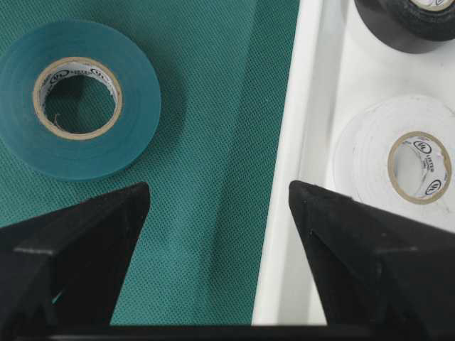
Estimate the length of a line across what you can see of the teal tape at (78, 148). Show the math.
Real size: about 7.0 cm
Edge pixels: (80, 20), (80, 180)
Size in pixels = 180 - 20 = 160 px
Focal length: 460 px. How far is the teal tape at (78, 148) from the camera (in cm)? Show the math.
Distance from the camera = focal length * real size / size in pixels = 460 * 7.0 / 160 = 20.1 cm
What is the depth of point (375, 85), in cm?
25.2
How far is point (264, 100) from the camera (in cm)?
23.9
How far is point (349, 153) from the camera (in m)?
0.23
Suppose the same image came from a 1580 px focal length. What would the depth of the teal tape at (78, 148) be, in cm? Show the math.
Distance from the camera = focal length * real size / size in pixels = 1580 * 7.0 / 160 = 69.1 cm
